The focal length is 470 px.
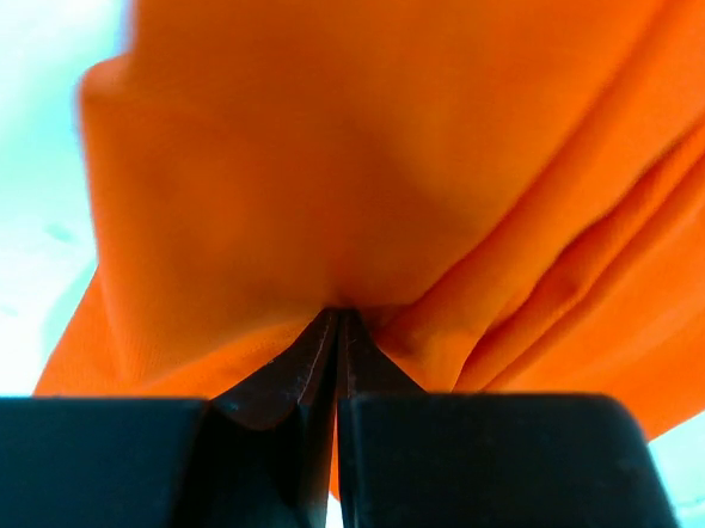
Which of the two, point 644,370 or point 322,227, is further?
point 644,370

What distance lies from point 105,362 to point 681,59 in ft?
0.58

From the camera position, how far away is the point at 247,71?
3.99 inches

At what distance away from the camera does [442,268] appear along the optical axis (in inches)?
5.39

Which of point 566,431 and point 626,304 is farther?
point 626,304

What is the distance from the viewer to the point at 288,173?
0.12 m

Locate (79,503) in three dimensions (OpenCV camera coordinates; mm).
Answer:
(-17, 15, 29)

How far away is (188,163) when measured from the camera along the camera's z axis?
0.11 metres

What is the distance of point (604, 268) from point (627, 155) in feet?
0.12

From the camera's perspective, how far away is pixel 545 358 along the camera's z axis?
0.16 metres

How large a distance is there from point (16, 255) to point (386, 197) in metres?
0.10

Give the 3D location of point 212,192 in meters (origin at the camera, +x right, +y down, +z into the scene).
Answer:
(-0.035, -0.018, 0.118)

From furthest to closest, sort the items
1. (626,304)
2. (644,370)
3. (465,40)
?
1. (644,370)
2. (626,304)
3. (465,40)

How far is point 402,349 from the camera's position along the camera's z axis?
14.5 cm

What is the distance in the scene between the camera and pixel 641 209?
0.13 meters

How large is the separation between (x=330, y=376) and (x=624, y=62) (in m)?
0.10

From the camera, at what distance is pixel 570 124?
0.384 ft

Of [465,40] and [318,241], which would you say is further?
[318,241]

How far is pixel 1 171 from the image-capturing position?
10.8cm

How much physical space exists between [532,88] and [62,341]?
151mm

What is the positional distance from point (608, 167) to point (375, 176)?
62 millimetres

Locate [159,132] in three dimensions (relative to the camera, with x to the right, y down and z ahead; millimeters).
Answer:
(-44, -30, 107)

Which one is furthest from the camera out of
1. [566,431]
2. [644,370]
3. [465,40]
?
[644,370]
